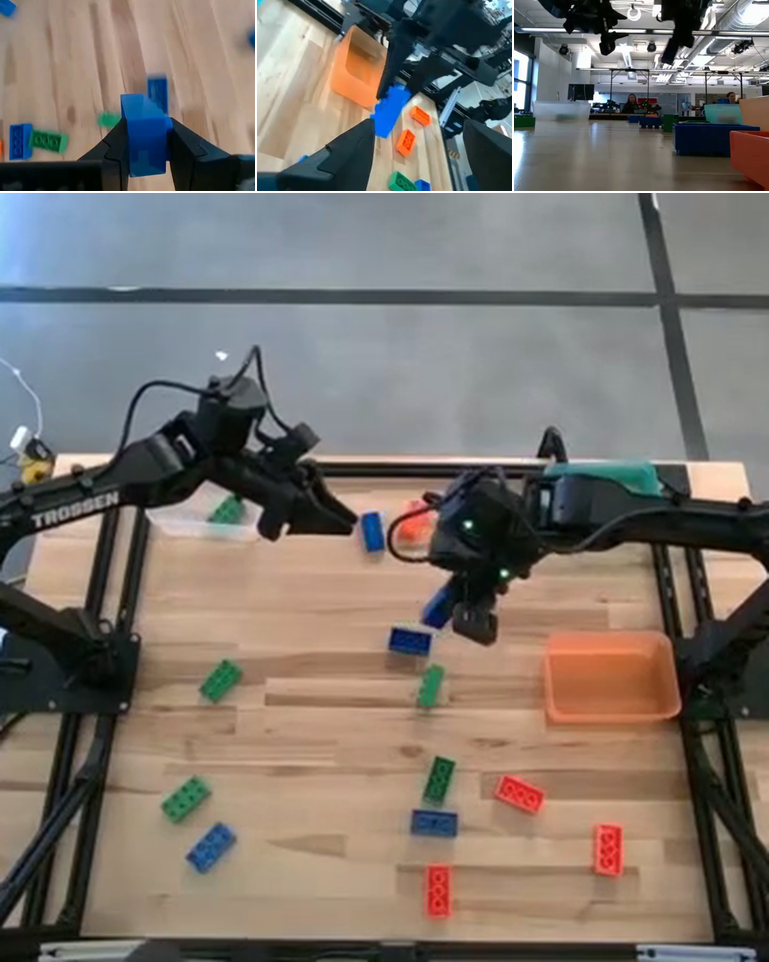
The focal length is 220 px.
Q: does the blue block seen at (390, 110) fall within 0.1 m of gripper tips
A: no
